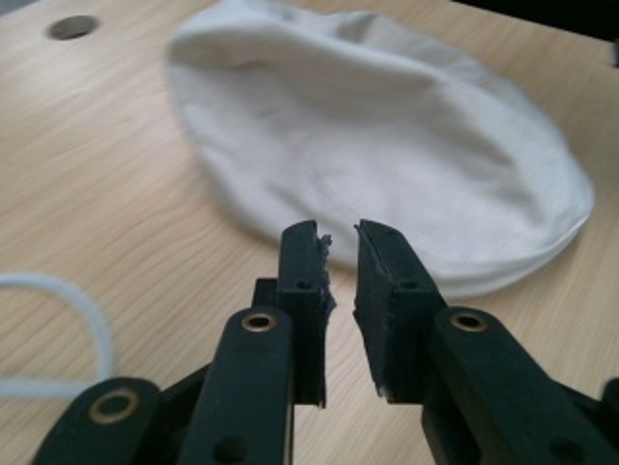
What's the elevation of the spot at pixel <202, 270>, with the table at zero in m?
0.000 m.
